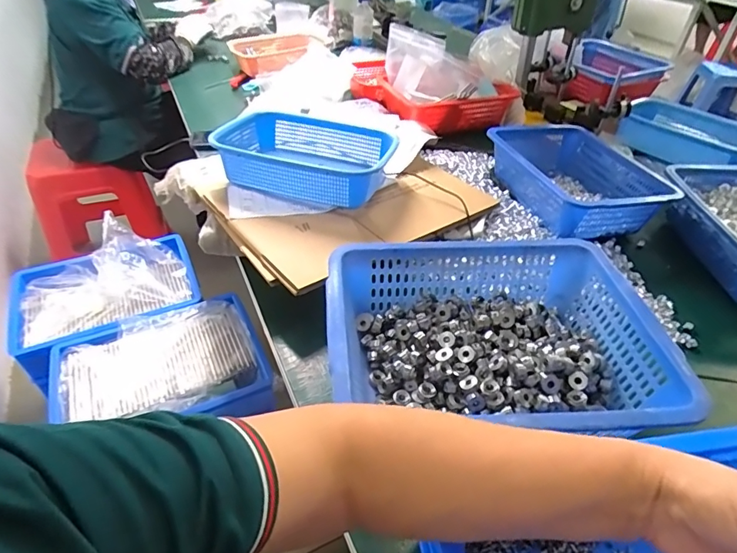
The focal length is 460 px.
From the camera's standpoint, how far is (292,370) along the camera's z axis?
1.905 ft

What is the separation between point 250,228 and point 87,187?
121.8 centimetres

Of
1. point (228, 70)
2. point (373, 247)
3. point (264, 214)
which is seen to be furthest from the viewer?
point (228, 70)

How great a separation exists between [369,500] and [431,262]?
1.205 feet

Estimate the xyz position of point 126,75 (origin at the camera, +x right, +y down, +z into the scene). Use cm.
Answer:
(-78.5, -65.0, 148.9)

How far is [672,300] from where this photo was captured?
70.4 cm

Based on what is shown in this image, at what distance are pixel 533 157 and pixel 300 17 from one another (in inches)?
41.85

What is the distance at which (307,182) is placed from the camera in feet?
2.40

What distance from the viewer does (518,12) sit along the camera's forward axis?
1.00 m

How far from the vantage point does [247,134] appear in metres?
0.85

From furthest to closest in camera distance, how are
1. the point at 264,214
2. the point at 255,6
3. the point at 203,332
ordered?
the point at 255,6, the point at 203,332, the point at 264,214

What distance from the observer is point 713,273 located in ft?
2.37

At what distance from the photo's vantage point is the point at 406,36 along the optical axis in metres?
1.05

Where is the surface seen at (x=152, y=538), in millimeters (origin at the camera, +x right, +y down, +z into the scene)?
(-100, 122, 214)

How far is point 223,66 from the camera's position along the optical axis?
146.1cm

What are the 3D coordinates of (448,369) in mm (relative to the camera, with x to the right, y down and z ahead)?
(92, 107, 528)

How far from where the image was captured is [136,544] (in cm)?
20.9

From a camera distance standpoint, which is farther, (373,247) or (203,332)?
(203,332)

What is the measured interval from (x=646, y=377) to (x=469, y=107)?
0.77 m

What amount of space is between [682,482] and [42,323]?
1.28 meters

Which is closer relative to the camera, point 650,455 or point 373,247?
point 650,455

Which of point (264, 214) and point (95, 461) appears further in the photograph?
point (264, 214)

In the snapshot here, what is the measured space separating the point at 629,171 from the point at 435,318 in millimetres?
624
